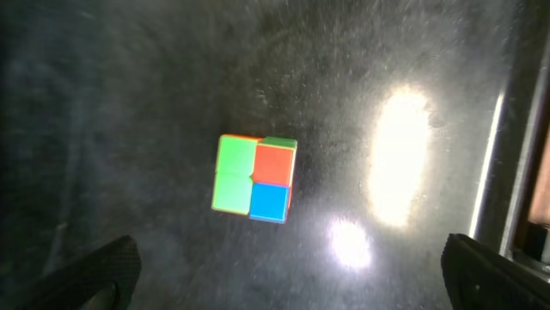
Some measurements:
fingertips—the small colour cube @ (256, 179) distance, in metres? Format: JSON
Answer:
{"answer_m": 0.093}
